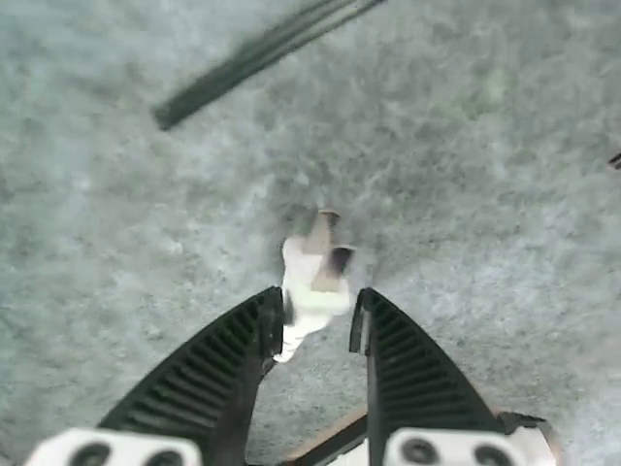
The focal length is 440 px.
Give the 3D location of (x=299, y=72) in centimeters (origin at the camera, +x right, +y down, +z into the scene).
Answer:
(-0.5, -3.6, 9.8)

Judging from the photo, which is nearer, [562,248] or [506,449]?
[506,449]

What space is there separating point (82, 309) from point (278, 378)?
6.7 centimetres

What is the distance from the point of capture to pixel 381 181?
0.373 feet

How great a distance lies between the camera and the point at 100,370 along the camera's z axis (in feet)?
0.476

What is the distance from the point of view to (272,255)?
12.4 cm

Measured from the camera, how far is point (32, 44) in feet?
0.299

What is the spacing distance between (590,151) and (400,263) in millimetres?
57

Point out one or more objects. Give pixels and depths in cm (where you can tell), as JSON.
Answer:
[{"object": "small white two-prong plug", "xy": [312, 282]}, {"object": "grey carpet", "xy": [466, 147], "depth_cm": 11.0}]

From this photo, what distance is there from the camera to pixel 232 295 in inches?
5.18

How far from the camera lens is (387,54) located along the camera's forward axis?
0.097 meters

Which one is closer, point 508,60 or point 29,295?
point 508,60

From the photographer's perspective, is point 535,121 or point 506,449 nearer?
point 506,449

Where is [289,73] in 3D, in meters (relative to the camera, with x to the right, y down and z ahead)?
(-0.007, -0.036, 0.098)

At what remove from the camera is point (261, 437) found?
0.175m

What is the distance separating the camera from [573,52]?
0.099 meters
